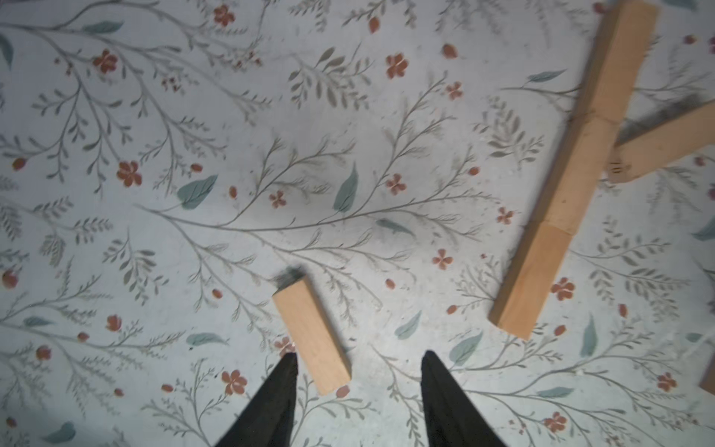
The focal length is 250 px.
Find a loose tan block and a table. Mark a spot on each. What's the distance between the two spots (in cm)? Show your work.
Loose tan block: pixel (311, 334), depth ≈ 17.0 cm
Table: pixel (155, 231), depth ≈ 18.2 cm
Offset across the image ≈ 13.3 cm
Depth offset = 18.2 − 17.0 = 1.2 cm
Distance = √(offset across the image² + depth offset²) = √(13.3² + 1.2²) = 13.4 cm
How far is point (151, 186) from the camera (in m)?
0.18
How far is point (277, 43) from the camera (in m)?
0.18
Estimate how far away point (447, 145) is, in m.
0.18
